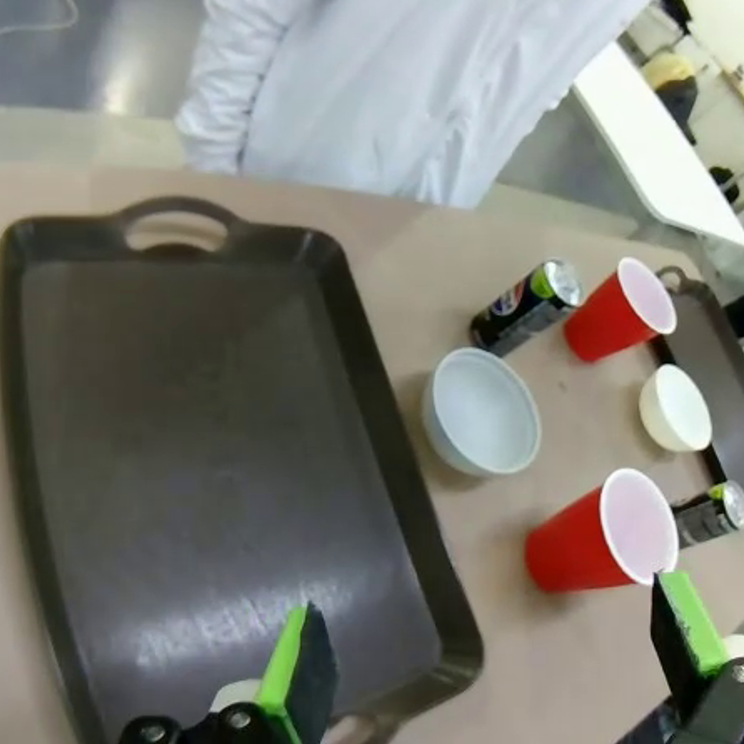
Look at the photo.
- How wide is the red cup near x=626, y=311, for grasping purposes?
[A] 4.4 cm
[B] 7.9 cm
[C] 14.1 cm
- [B]
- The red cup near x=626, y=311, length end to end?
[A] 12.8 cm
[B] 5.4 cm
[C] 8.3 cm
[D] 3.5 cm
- [A]
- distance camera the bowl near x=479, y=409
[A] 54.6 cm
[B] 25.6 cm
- [A]
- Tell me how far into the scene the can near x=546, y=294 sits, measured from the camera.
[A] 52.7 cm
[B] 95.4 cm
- [A]
